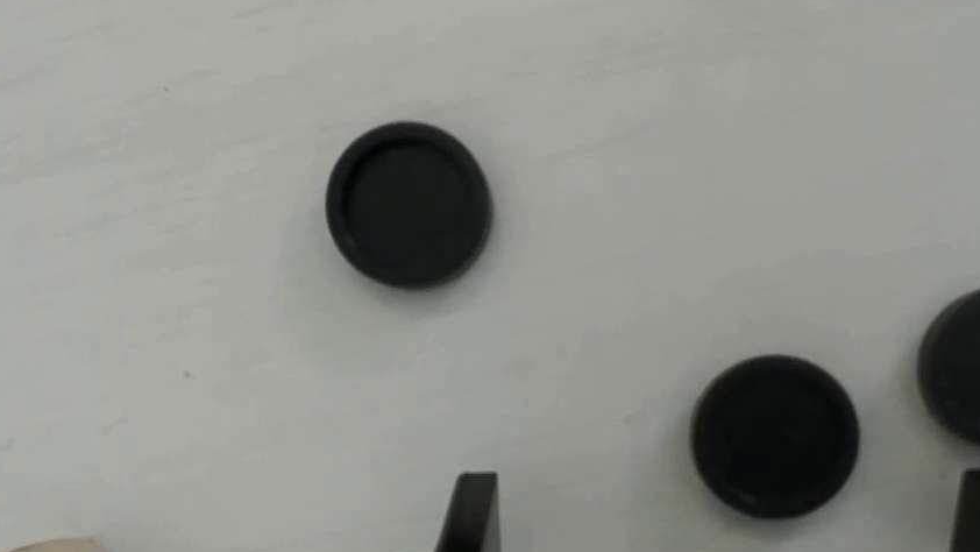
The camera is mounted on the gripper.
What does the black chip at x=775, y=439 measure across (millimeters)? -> 30 mm
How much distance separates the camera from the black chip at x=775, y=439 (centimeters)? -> 15.8 cm
